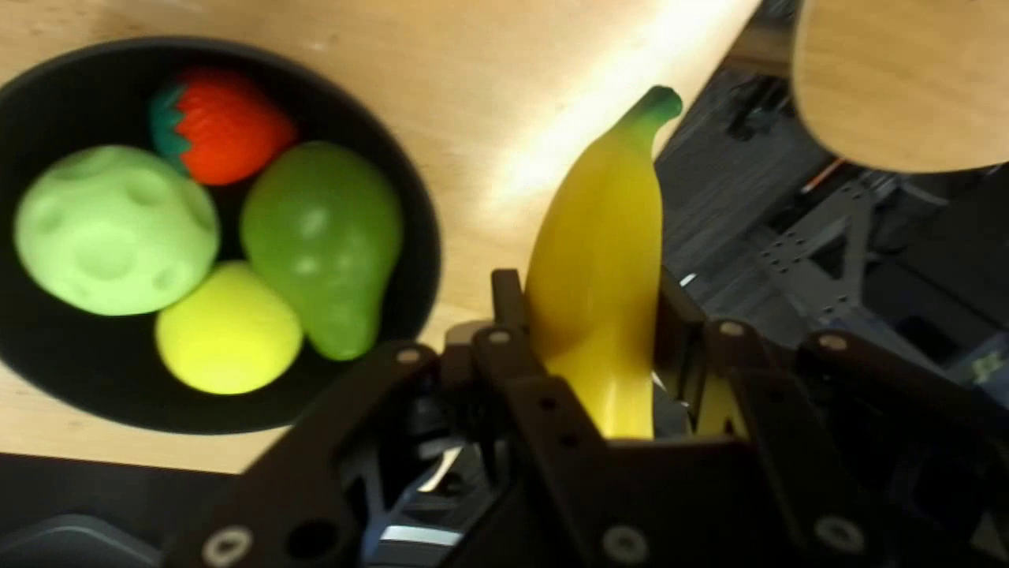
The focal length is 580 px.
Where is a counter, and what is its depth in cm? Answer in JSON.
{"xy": [465, 72], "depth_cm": 25.9}
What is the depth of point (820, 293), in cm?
126.7
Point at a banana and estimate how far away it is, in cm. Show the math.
Location: (599, 244)
Endpoints: (532, 254), (661, 264)
Apparent span = sqrt((661 - 532)^2 + (264 - 254)^2) = 129 px
Actual span: about 3.4 cm
Distance from the camera = focal length * actual span / apparent span = 580 * 3.4 / 129 = 15.3 cm
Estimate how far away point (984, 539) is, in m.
0.085
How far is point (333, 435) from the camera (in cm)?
9.3
